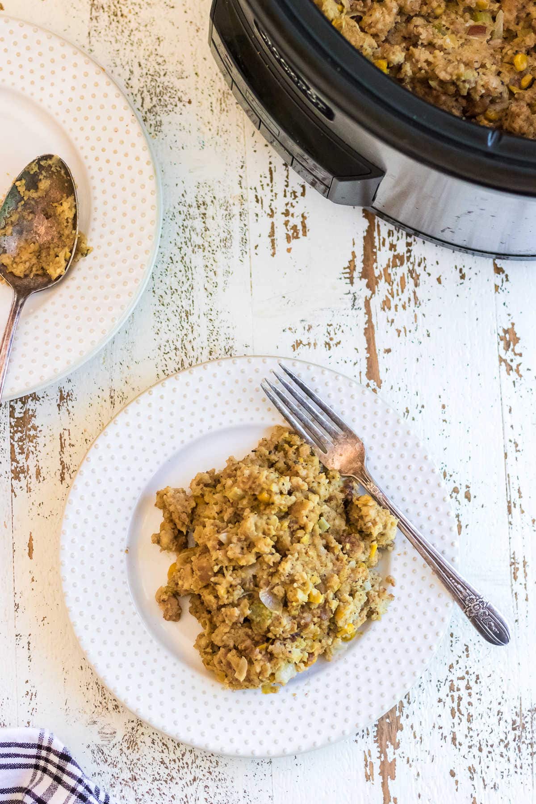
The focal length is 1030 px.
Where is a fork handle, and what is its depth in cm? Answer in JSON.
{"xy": [447, 574], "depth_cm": 53.8}
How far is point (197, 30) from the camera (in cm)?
57.4
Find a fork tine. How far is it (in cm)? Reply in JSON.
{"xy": [295, 417], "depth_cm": 54.1}
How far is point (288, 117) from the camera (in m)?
0.492
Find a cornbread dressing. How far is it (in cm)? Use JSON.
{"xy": [272, 562], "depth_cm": 50.9}
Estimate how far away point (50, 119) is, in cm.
55.6
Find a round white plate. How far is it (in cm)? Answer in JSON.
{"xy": [138, 566], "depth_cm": 55.4}
